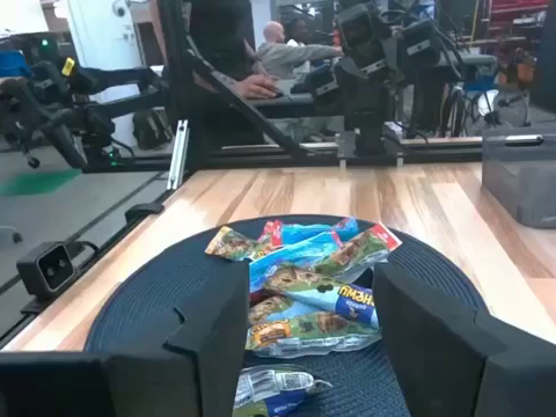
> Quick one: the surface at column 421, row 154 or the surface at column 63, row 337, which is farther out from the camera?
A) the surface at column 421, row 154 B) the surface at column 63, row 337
A
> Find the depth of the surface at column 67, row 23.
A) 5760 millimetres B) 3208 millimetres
B
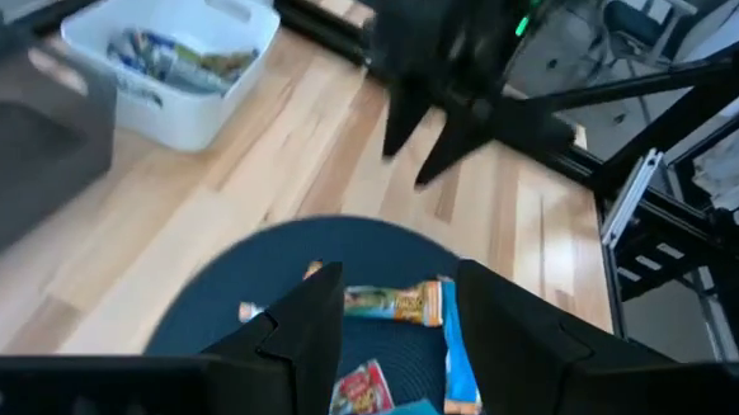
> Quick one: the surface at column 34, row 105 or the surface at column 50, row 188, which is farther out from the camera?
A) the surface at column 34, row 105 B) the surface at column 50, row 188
A
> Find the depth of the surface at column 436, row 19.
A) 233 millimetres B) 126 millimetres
A
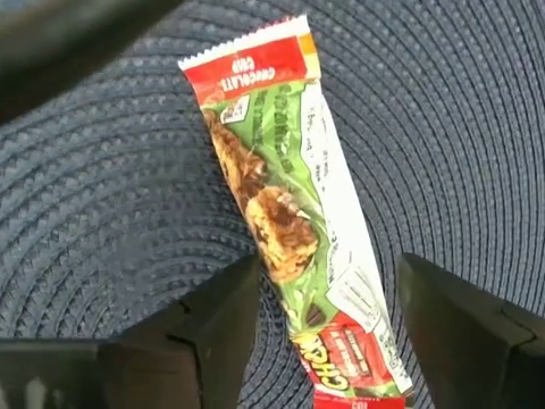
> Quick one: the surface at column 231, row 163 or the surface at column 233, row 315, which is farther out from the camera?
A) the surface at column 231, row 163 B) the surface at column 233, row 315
A
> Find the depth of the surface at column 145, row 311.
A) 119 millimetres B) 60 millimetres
A
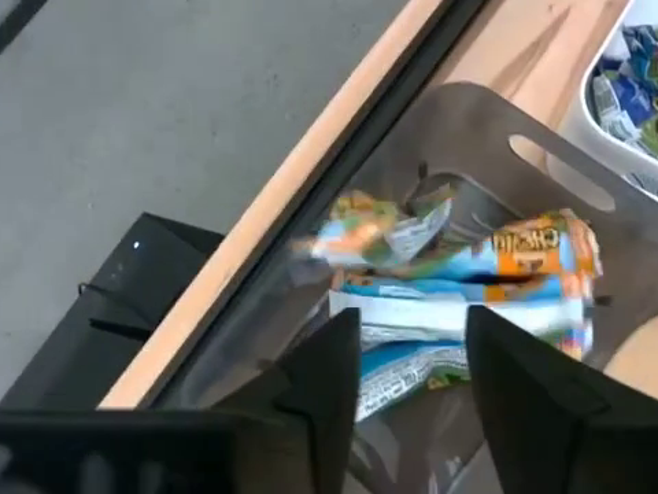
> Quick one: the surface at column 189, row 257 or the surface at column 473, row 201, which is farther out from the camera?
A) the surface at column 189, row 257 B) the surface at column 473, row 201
A
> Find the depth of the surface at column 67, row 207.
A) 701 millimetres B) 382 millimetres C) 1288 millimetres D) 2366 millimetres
C
